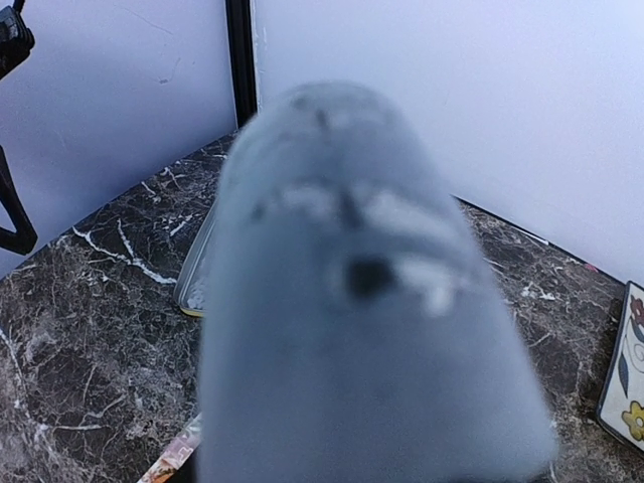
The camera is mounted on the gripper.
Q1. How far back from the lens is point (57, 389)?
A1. Approx. 8.9 in.

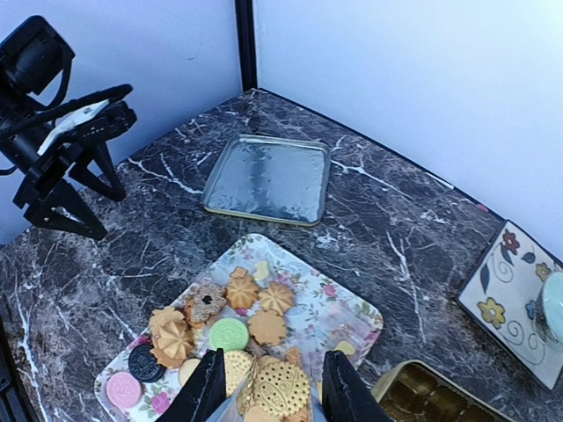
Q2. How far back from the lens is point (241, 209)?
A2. Approx. 17.5 in.

